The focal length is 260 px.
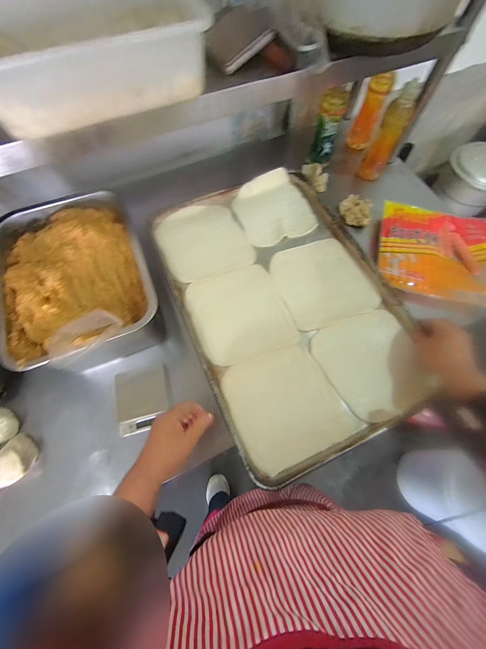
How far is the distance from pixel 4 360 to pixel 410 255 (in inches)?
33.48

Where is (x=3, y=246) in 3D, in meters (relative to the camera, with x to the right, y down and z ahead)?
(-0.479, -0.156, 0.513)

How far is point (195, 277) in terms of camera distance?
54.8 centimetres

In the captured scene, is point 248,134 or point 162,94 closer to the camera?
point 162,94

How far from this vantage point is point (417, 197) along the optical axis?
798 mm

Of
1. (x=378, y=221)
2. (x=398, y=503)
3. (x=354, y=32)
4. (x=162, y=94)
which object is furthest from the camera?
(x=398, y=503)

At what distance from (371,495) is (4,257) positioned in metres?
1.521

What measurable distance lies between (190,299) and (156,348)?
158mm

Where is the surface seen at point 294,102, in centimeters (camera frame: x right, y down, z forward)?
(16.0, -68.7, 79.5)

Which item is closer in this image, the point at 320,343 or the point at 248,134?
the point at 320,343

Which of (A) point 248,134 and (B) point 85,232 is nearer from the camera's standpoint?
(B) point 85,232

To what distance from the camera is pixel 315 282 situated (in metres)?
0.555

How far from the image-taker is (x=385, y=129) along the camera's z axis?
0.670 m

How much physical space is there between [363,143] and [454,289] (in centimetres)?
55.1

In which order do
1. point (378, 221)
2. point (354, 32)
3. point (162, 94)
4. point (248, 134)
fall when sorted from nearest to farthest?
1. point (162, 94)
2. point (354, 32)
3. point (378, 221)
4. point (248, 134)

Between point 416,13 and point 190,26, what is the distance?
14.73 inches

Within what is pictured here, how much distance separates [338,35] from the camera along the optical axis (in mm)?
484

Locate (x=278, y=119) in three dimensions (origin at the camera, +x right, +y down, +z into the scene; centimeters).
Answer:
(11.3, -65.8, 82.3)

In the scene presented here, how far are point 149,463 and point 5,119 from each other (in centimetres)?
50.4

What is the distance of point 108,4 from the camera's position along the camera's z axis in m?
0.431

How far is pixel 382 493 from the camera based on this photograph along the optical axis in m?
1.143

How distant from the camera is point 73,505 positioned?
53.3 centimetres

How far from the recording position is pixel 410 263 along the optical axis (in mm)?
631
